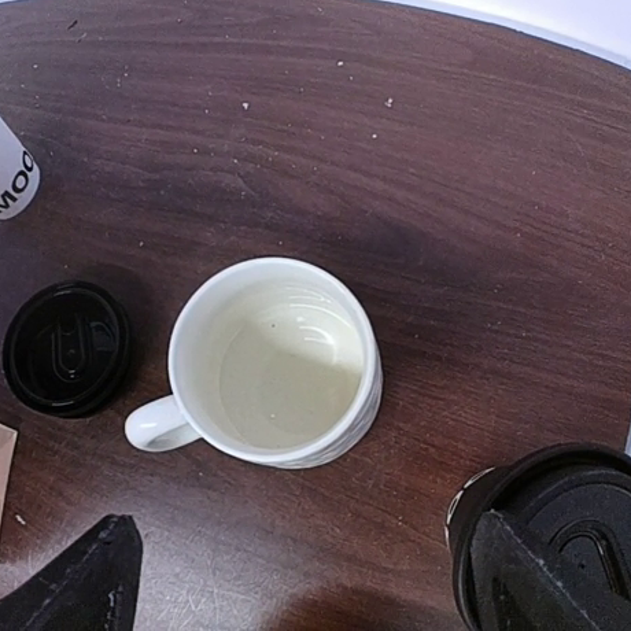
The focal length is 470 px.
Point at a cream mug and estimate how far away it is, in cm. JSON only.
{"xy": [275, 360], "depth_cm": 27.3}
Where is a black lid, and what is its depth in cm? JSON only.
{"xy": [67, 336], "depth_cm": 28.1}
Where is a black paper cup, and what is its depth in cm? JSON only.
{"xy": [583, 497], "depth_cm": 12.9}
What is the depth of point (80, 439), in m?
0.281
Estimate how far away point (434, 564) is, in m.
0.231
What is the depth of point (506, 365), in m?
0.260
